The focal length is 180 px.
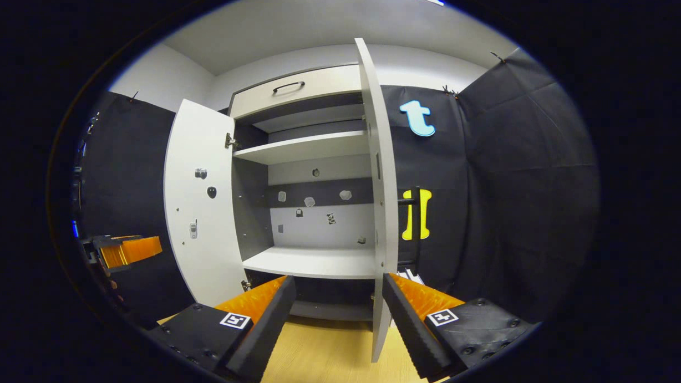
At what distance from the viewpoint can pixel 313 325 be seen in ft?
1.596

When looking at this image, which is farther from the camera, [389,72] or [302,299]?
[389,72]

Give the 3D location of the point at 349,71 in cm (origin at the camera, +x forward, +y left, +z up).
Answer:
(49.5, -3.4, 48.3)

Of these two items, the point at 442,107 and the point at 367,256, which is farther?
the point at 442,107

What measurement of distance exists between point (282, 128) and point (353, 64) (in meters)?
0.462

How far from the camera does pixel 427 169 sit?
2.814 feet

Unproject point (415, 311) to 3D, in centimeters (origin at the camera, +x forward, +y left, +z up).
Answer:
(7.5, -4.6, -8.0)

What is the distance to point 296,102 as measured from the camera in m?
0.523

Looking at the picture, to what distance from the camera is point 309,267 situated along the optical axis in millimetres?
502

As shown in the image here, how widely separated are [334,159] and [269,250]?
1.689 ft

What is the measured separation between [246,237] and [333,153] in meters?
0.493

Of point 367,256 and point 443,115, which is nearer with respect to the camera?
point 367,256

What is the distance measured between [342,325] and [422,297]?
638 mm

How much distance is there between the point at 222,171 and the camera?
488 millimetres

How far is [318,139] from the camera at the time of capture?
516 millimetres

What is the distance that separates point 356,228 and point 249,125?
0.670m

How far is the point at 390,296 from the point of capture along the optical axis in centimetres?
11.3

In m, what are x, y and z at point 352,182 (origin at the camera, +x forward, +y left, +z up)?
(0.706, -0.048, 0.043)

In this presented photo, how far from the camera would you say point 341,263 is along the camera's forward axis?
0.531m

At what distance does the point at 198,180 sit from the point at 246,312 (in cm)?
54.3

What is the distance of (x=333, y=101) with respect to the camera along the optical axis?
1.786 feet
